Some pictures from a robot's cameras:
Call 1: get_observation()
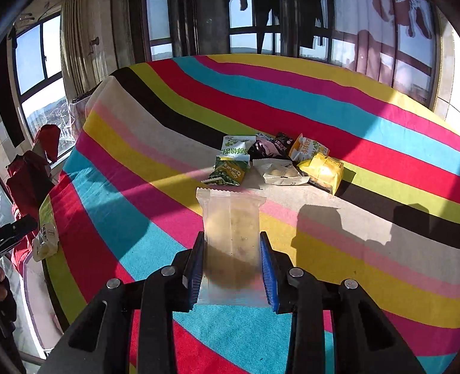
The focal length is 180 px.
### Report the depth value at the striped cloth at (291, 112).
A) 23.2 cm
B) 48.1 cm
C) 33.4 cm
C) 33.4 cm

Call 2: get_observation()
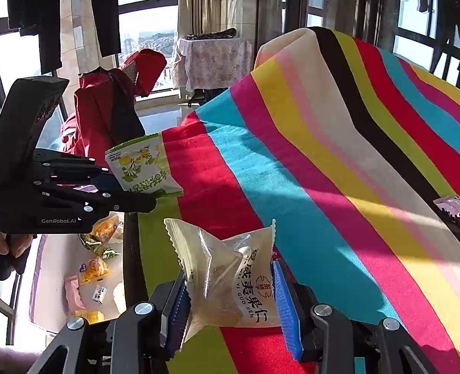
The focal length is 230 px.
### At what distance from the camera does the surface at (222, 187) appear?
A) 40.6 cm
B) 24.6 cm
B) 24.6 cm

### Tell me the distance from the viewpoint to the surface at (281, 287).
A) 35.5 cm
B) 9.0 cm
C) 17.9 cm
B) 9.0 cm

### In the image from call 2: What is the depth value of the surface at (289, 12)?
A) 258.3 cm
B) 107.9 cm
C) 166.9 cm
B) 107.9 cm

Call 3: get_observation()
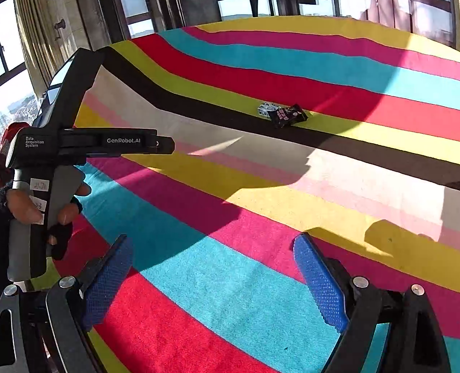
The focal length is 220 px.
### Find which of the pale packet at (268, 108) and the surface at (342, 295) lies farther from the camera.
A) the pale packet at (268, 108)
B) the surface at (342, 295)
A) the pale packet at (268, 108)

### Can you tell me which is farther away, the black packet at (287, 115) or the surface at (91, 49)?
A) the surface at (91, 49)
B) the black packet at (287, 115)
A) the surface at (91, 49)

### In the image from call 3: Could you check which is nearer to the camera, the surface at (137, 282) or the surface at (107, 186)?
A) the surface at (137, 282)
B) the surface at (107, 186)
A) the surface at (137, 282)

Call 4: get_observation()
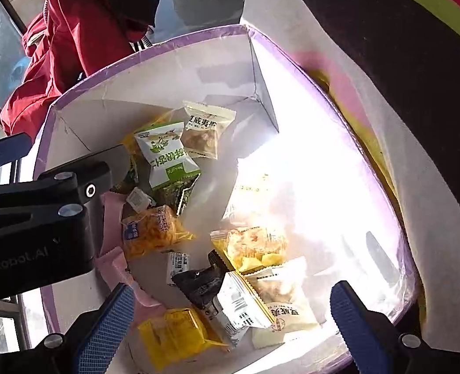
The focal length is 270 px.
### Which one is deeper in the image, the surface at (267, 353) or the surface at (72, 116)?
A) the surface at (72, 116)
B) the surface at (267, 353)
A) the surface at (72, 116)

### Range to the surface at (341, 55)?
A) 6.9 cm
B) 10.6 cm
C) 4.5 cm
B) 10.6 cm

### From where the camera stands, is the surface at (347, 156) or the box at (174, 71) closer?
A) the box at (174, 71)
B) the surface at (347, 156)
B) the surface at (347, 156)

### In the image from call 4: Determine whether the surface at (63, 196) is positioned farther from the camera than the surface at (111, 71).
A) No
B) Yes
A) No

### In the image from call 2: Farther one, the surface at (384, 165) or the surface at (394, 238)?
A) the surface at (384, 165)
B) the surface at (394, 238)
A) the surface at (384, 165)

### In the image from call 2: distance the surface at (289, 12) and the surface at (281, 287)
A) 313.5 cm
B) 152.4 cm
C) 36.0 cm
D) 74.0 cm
B) 152.4 cm

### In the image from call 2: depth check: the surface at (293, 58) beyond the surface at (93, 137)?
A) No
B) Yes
A) No

